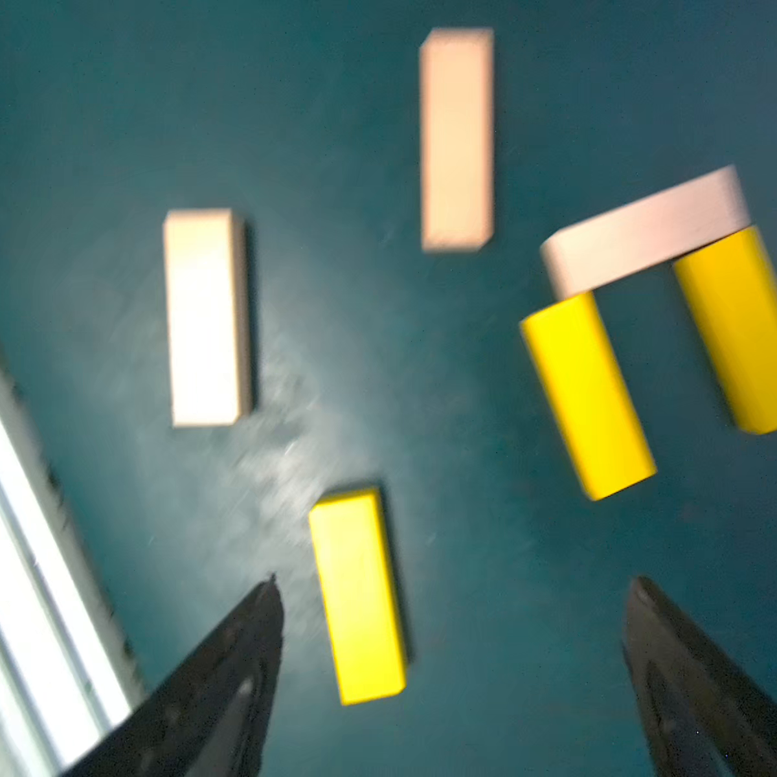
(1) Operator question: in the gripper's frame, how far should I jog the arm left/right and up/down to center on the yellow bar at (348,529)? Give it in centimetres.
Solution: You'd move 4.6 centimetres to the left and 6.6 centimetres down.
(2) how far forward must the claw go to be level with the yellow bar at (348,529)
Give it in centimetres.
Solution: Around 9.3 centimetres to go.
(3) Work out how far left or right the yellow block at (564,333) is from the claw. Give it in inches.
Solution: Roughly 2.3 inches to the right.
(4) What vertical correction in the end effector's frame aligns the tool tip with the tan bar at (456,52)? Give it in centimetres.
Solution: For the arm to point straight at the tan bar at (456,52), its up/down shift in the gripper frame is 12.5 centimetres up.
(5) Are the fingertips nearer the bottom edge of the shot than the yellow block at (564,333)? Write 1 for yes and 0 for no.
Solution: 1.
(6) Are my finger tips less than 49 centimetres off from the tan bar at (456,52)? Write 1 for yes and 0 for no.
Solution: 1
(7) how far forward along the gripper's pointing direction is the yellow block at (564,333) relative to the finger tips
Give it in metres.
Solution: Around 0.136 metres to go.
